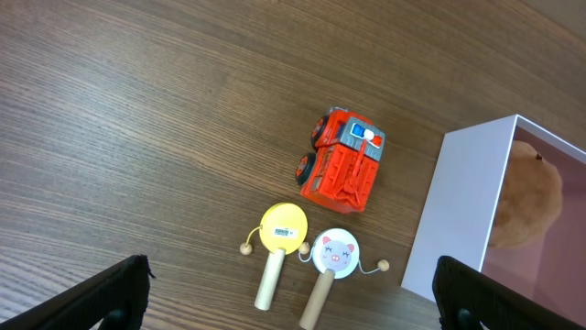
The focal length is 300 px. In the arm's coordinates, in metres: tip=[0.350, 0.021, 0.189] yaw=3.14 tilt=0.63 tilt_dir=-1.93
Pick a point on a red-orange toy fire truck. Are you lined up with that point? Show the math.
Red-orange toy fire truck: pixel (336, 170)
Going straight down, the gripper lands at: (240, 226)
Offset right in the image ≈ 0.072 m
Offset up in the image ≈ 0.049 m
Image right, in the arm's axes = (cos(yaw), sin(yaw)) = (cos(3.14), sin(3.14)) = (-1.000, 0.002)
Image up, in the arm's axes = (-sin(yaw), cos(yaw)) = (-0.002, -1.000)
Move = offset right × image right + offset up × image up = 0.072 × (-1.000, 0.002) + 0.049 × (-0.002, -1.000) = (-0.072, -0.049) m
Goal = tip + move = (0.350, 0.021) + (-0.072, -0.049) = (0.278, -0.028) m
Length of the move = √((-0.072)² + (-0.049)²) = 0.087 m
Lined up (within 0.02 m)? 0.087 ≥ 0.02, so no
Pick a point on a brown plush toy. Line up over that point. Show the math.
Brown plush toy: pixel (529, 201)
Going straight down, the gripper lands at: (240, 226)
Offset right in the image ≈ 0.254 m
Offset up in the image ≈ 0.026 m
Image right, in the arm's axes = (cos(yaw), sin(yaw)) = (cos(3.14), sin(3.14)) = (-1.000, 0.002)
Image up, in the arm's axes = (-sin(yaw), cos(yaw)) = (-0.002, -1.000)
Move = offset right × image right + offset up × image up = 0.254 × (-1.000, 0.002) + 0.026 × (-0.002, -1.000) = (-0.254, -0.025) m
Goal = tip + move = (0.350, 0.021) + (-0.254, -0.025) = (0.096, -0.004) m
Length of the move = √((-0.254)² + (-0.025)²) = 0.255 m
Lined up to begin with (within 0.02 m)? 0.255 ≥ 0.02, so no
